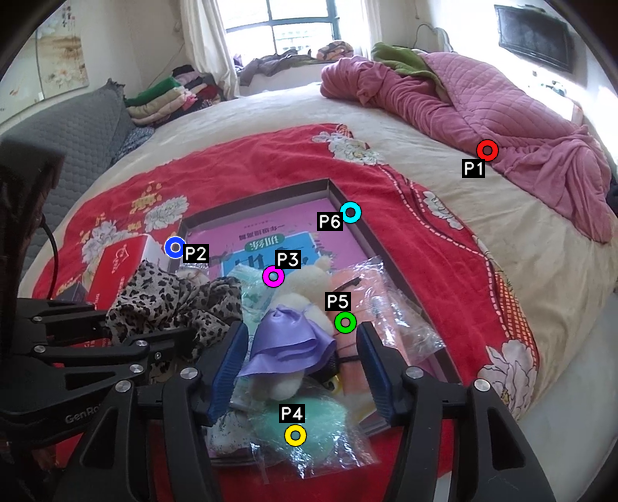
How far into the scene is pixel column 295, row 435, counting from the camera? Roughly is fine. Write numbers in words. Ten centimetres.
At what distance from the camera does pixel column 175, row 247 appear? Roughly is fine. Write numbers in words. Twenty-eight centimetres.
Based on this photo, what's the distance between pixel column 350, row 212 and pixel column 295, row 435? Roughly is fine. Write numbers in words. Twenty-five centimetres.
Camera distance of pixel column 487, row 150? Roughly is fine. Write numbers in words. Thirty-nine centimetres.
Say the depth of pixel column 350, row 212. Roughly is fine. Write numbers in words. Twenty-nine centimetres.
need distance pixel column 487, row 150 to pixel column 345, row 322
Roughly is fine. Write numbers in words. Fifty-six centimetres.
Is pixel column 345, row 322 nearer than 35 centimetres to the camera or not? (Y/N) Y.
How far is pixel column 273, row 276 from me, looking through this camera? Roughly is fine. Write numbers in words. Twenty-two centimetres.
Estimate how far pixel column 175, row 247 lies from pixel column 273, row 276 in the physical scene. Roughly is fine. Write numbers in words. Fifteen centimetres.
